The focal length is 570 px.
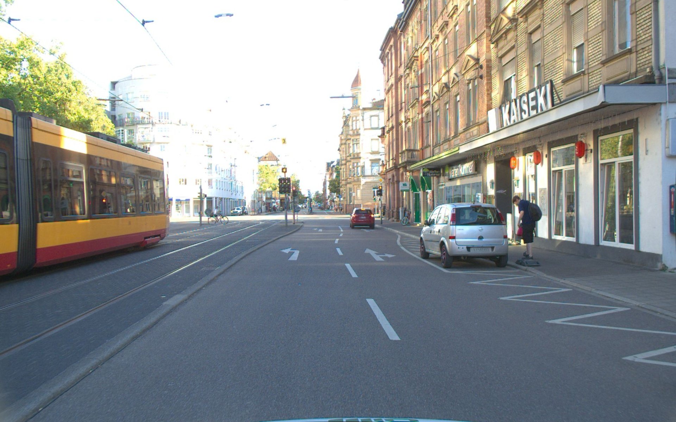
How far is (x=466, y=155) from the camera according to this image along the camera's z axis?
27.2m

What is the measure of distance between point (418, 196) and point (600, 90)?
31444 mm

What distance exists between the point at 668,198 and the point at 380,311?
820cm

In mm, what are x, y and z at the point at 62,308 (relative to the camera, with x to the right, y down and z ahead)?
(-4110, 1411, 8308)

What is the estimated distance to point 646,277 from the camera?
38.2 feet

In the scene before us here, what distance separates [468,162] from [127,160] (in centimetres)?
1588

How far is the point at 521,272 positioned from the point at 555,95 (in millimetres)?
5434

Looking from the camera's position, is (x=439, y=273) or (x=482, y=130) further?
(x=482, y=130)

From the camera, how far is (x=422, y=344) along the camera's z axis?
6386mm

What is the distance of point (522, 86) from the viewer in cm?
2130

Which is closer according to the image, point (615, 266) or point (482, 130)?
point (615, 266)

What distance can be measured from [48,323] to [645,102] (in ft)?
41.3

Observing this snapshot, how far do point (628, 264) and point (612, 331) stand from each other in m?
7.16

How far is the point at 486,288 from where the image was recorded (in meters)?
10.8

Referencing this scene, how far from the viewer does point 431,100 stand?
1441 inches

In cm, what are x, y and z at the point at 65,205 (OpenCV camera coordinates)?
(-634, -5, 1296)

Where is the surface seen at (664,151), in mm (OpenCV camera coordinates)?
(7175, -1191, 12726)

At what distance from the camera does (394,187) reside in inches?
2128

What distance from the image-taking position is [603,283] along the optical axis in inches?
439

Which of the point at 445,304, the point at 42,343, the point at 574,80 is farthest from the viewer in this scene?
the point at 574,80

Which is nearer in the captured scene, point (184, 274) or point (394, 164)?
point (184, 274)

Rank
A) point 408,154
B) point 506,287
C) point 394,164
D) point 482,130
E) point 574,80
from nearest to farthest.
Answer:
point 506,287
point 574,80
point 482,130
point 408,154
point 394,164

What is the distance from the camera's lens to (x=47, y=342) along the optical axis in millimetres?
6183
